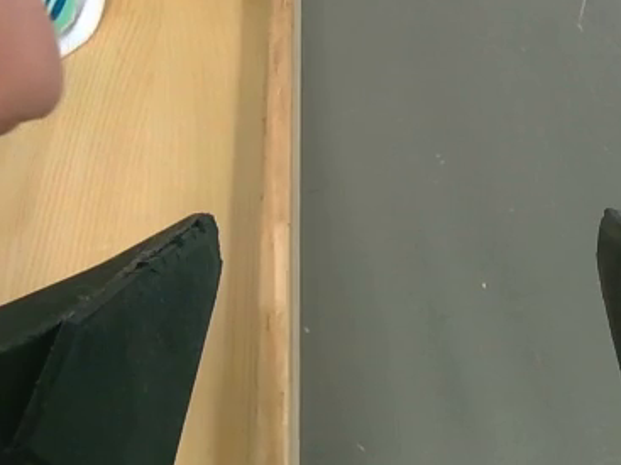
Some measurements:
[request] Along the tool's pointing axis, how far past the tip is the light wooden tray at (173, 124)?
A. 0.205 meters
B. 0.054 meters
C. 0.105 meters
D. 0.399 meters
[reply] A
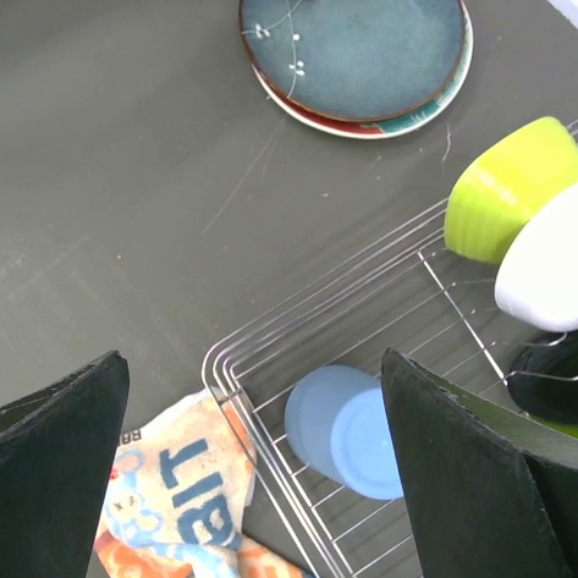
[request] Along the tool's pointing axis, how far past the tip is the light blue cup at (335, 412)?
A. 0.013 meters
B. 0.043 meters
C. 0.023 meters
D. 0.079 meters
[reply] B
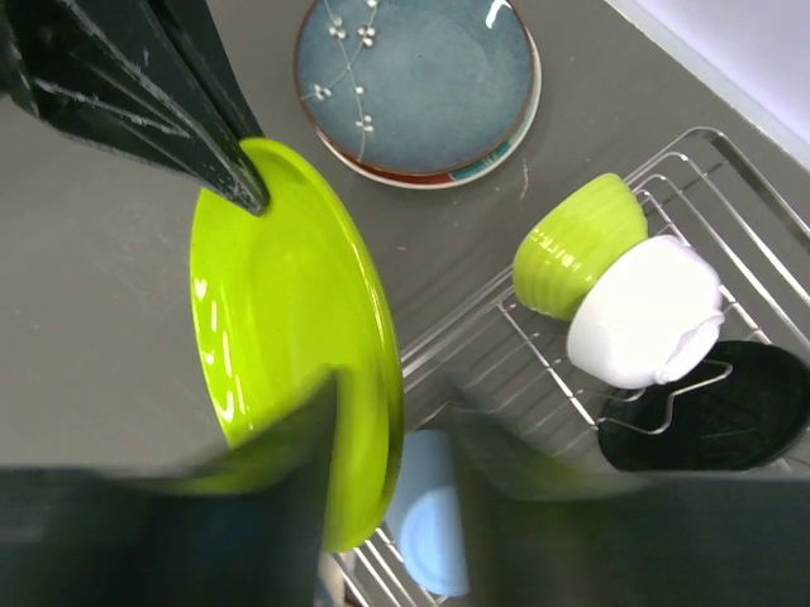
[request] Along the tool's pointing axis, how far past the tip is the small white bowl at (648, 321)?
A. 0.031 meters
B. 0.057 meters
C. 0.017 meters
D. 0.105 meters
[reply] D
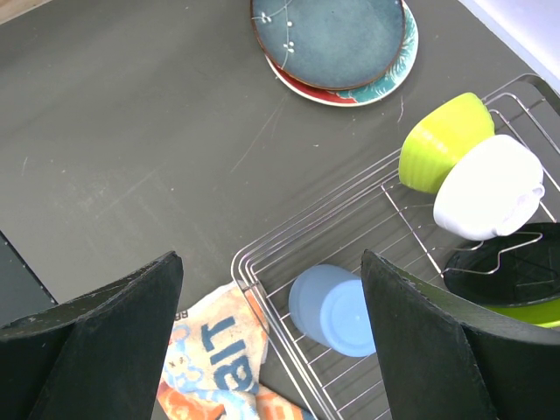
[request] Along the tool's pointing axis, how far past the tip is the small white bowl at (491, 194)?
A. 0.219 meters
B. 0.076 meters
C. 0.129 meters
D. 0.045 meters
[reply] C
